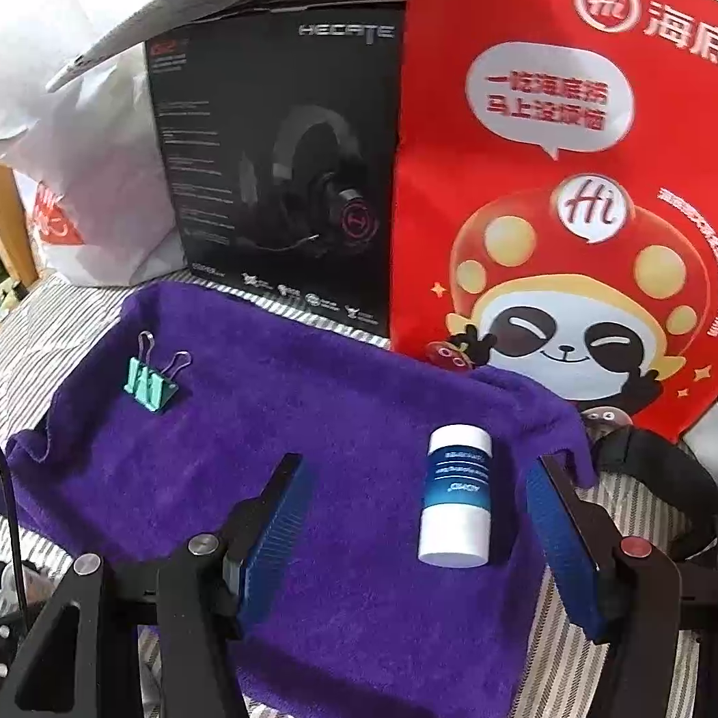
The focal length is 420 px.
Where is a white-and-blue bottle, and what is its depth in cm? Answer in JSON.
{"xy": [458, 495], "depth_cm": 20.5}
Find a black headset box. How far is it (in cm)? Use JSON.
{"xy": [282, 177], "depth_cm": 24.7}
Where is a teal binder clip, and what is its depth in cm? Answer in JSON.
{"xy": [150, 382], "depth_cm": 25.2}
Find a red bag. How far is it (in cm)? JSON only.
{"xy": [603, 198], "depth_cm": 17.4}
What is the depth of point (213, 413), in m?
0.26
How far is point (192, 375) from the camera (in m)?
0.28
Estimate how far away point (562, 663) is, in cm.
17.7
